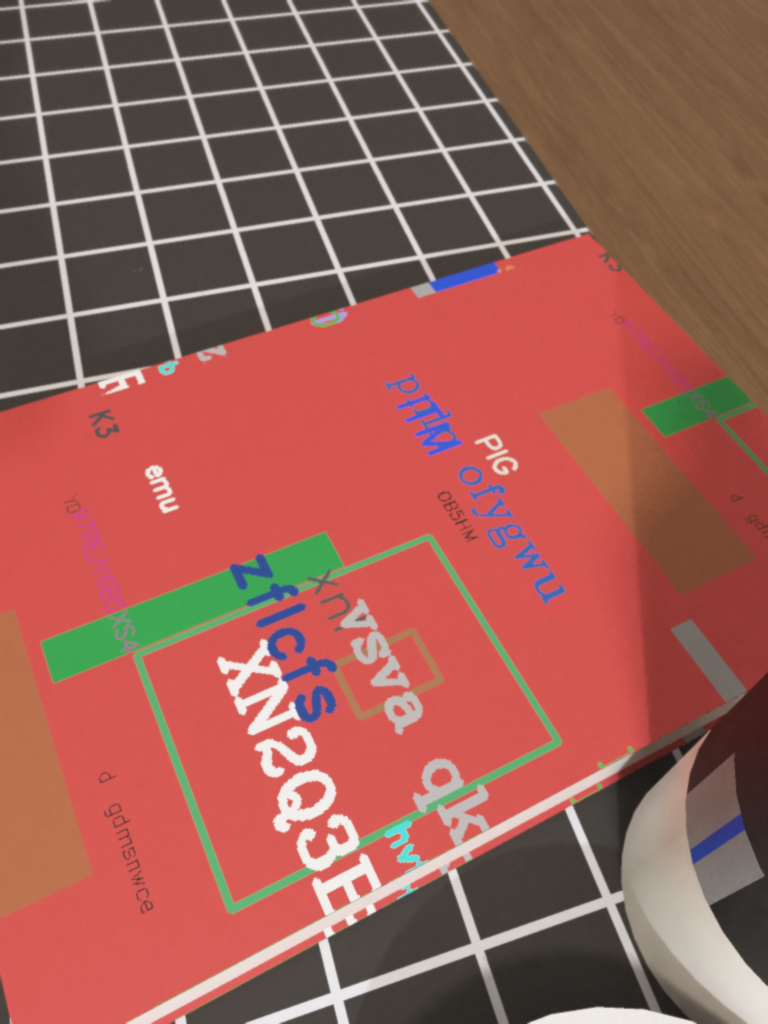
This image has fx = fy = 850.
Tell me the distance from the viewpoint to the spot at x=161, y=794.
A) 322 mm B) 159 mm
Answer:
B
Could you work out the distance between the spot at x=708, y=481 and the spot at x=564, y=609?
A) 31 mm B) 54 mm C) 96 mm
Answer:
B
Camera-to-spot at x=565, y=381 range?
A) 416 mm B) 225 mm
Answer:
B
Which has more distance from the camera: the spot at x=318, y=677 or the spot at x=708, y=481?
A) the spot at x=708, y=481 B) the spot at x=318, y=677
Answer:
A
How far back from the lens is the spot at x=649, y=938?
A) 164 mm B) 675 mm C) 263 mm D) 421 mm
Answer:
A
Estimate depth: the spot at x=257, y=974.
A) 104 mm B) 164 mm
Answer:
B
